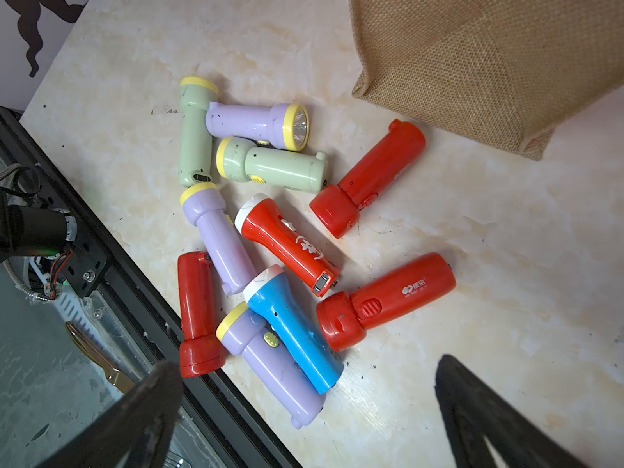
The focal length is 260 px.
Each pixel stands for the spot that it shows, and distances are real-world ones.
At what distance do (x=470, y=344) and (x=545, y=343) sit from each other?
0.06 metres

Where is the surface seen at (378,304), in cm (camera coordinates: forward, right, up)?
(23.2, 5.8, -5.7)

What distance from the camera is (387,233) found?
272mm

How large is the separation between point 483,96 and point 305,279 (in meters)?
0.22

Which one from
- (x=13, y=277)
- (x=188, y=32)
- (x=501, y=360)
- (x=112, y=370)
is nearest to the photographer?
(x=501, y=360)

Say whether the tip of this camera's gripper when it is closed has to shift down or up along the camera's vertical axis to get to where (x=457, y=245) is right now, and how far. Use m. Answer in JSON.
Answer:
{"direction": "up", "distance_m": 0.038}

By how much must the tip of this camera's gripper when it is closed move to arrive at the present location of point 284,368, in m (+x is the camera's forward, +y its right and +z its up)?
(0.158, -0.026, -0.072)

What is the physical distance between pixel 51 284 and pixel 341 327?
1.301 ft

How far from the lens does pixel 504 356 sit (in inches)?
9.36

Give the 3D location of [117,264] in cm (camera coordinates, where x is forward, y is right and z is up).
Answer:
(36.8, -27.6, -4.0)

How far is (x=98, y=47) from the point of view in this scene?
41.3 cm

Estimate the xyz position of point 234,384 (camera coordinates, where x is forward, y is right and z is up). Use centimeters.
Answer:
(30.7, -9.0, -16.2)

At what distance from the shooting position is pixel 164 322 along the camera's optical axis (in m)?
0.34

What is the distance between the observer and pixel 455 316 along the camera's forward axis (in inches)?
9.85

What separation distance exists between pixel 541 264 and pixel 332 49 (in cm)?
29.8

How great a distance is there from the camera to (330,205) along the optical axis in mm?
248

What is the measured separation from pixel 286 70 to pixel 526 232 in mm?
305

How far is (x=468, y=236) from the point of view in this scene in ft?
0.83

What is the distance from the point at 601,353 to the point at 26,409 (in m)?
0.68

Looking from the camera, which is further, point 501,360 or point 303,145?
point 303,145

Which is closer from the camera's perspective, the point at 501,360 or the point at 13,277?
the point at 501,360

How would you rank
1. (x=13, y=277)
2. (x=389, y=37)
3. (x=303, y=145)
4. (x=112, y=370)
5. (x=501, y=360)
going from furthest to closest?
(x=13, y=277) > (x=112, y=370) > (x=303, y=145) > (x=501, y=360) > (x=389, y=37)

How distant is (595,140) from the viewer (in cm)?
23.2

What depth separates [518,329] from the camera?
0.776 feet

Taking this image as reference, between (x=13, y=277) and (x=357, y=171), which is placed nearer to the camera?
(x=357, y=171)

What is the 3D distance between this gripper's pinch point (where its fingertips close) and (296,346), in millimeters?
161

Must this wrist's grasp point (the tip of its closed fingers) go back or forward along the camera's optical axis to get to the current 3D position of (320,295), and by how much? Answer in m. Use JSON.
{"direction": "forward", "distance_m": 0.154}
